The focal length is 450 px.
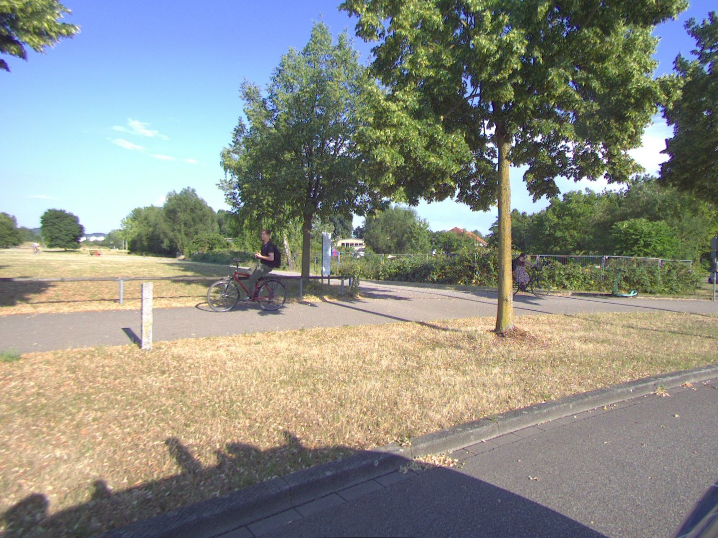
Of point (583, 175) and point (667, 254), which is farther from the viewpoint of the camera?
point (667, 254)

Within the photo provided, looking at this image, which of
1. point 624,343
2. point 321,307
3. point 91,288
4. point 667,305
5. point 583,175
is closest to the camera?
point 624,343

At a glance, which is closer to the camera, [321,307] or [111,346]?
[111,346]

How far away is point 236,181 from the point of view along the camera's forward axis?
14251 millimetres

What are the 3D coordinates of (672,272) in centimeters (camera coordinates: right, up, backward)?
(1751, -20, -2454)

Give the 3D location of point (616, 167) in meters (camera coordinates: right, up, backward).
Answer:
(5.13, 1.94, -8.72)

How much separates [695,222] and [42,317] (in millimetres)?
33322

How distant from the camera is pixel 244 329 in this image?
814 centimetres

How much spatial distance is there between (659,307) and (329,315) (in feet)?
36.7

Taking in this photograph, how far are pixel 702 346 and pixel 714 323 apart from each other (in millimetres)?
4455

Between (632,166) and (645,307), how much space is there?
7.36 meters

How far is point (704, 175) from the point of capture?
13197 millimetres

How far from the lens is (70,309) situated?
31.0ft

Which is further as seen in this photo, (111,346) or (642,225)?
(642,225)

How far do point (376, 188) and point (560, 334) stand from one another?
14.9 ft

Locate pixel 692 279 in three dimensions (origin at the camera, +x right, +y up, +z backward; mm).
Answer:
(19449, -552, -25597)

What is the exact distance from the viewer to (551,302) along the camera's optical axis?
14.3 m

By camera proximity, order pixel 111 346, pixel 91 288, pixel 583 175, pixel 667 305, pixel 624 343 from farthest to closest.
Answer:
1. pixel 667 305
2. pixel 91 288
3. pixel 583 175
4. pixel 624 343
5. pixel 111 346

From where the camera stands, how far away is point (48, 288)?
12.0 meters

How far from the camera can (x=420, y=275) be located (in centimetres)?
2748

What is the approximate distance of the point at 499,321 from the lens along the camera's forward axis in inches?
309

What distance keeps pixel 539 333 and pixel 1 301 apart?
11.5 m

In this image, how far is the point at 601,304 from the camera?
1414 centimetres
